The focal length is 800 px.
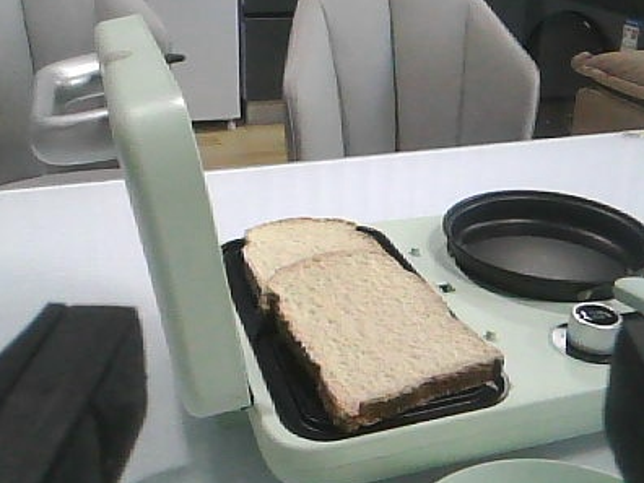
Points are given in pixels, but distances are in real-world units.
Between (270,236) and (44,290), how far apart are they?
0.20 m

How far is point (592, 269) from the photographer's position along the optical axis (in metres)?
0.61

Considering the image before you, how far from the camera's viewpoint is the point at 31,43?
5.358 feet

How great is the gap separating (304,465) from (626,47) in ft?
6.42

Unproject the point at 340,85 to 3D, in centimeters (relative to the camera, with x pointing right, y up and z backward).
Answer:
(3.3, 27.9, -141.3)

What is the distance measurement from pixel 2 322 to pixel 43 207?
0.726 ft

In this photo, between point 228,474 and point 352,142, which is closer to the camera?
point 228,474

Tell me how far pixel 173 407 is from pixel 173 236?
0.23 m

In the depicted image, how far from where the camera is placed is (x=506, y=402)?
0.45m

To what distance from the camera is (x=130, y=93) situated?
355mm

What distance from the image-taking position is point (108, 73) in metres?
0.41

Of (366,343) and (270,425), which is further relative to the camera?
(366,343)

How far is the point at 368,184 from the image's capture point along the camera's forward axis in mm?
904

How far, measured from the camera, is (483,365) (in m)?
0.46

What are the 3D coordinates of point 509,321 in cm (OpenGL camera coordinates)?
(12.5, -5.3, -53.0)

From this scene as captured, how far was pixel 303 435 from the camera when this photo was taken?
0.43m

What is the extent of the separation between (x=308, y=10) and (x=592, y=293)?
3.160ft

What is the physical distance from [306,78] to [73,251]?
68.2 centimetres

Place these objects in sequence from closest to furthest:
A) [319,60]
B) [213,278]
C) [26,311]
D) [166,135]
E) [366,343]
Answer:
1. [166,135]
2. [213,278]
3. [366,343]
4. [26,311]
5. [319,60]

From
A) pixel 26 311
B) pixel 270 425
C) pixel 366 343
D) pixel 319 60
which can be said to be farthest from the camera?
pixel 319 60

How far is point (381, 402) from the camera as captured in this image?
0.43 meters

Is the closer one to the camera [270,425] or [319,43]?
[270,425]

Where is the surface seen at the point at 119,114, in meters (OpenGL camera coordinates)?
(-0.086, 0.054, -0.345)
